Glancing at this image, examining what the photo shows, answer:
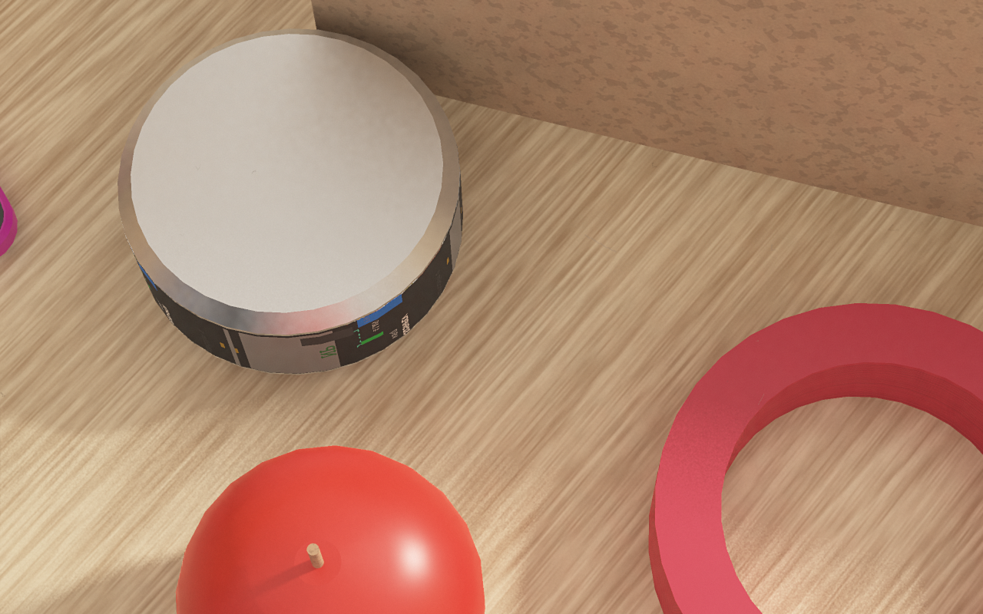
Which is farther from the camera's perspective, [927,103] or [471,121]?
[471,121]

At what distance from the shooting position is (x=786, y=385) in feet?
1.483

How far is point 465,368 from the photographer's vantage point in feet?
1.576

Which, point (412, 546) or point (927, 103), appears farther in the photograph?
point (927, 103)

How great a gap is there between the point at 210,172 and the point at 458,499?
0.333 ft

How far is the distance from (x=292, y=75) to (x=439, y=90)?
5.0 centimetres

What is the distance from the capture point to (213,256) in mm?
455

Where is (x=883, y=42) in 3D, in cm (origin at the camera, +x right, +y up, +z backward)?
(8.9, 6.0, -42.9)

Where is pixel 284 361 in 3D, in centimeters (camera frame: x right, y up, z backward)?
(-5.1, -1.3, -46.7)

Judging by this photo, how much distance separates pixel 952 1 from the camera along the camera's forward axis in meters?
0.407

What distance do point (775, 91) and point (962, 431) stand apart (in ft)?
0.318

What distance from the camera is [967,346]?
45.5cm

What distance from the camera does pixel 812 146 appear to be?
1.576ft

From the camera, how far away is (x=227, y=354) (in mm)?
472

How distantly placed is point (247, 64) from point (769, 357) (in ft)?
0.491

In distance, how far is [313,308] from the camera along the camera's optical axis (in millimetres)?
449

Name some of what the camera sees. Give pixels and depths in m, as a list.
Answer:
- can (293,200): 0.461 m

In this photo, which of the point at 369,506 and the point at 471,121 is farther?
the point at 471,121
